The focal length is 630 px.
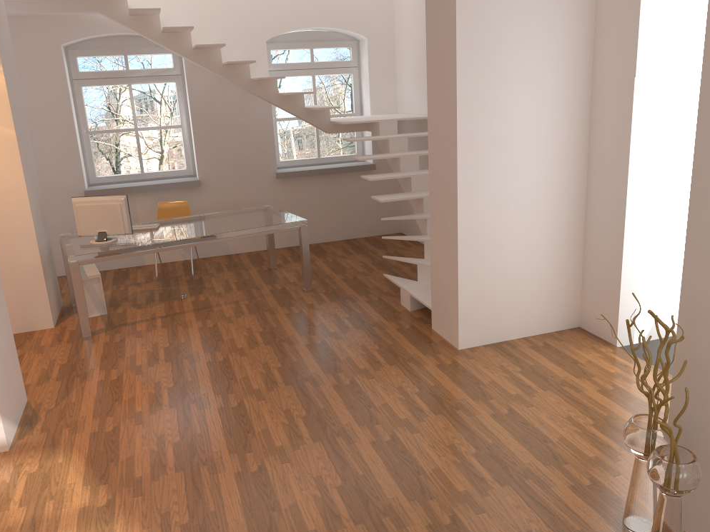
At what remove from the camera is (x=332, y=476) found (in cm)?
345

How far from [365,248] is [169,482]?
5039 millimetres

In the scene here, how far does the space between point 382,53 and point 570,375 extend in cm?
527

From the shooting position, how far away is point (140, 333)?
18.6 feet

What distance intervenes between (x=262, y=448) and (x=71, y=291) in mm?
3667

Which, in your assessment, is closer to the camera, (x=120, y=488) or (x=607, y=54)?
(x=120, y=488)

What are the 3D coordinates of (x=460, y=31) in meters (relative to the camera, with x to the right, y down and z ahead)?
(0.72, -1.60, 4.32)

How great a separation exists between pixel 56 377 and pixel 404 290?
119 inches

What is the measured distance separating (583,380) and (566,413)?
0.49 meters

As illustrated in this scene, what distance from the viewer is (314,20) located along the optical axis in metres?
7.82

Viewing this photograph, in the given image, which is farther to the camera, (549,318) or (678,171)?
(549,318)

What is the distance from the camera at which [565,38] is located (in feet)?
15.0

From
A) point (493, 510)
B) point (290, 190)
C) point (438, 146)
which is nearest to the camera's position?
point (493, 510)

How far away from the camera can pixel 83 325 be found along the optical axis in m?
5.61

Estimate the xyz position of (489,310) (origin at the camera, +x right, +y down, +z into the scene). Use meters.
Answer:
(1.05, 0.35, 4.96)

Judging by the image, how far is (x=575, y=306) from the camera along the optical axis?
5.22m

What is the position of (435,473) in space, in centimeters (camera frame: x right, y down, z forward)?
(43, 112, 343)

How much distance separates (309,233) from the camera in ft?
27.9

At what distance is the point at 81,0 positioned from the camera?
6.43 m

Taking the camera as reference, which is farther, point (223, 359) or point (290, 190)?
point (290, 190)

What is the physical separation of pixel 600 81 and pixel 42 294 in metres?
5.08

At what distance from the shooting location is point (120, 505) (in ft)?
10.8

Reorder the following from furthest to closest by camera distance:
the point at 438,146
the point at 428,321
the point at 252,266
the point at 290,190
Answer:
the point at 290,190 → the point at 252,266 → the point at 428,321 → the point at 438,146
